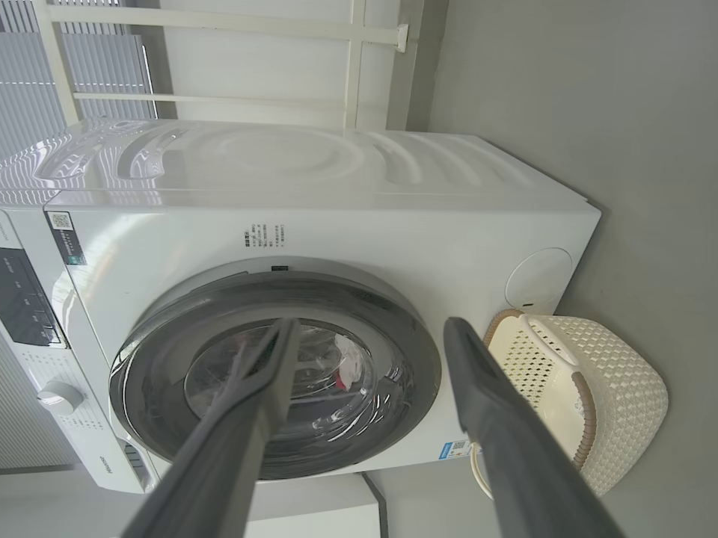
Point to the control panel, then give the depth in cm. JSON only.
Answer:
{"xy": [13, 294], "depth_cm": 41.2}

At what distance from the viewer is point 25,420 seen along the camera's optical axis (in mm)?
1505

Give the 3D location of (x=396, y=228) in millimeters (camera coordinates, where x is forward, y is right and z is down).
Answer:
(424, 43, -47)

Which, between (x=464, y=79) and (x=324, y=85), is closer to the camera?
(x=464, y=79)

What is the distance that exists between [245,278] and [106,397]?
0.309m

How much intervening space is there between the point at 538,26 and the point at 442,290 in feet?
1.581

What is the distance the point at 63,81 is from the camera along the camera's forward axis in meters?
0.809

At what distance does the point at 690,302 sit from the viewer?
1.263 feet

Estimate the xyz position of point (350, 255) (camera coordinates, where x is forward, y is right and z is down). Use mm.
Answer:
(436, -11, -16)

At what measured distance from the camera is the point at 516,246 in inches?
18.27

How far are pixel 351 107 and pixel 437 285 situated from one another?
0.708 m

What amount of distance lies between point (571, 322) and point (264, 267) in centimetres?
36.9

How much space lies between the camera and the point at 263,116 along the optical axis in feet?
3.407

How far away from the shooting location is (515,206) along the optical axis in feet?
1.446

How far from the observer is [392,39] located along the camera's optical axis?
942 millimetres

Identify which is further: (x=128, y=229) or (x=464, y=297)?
(x=464, y=297)

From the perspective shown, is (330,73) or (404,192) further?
(330,73)

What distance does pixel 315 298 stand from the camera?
0.416 metres
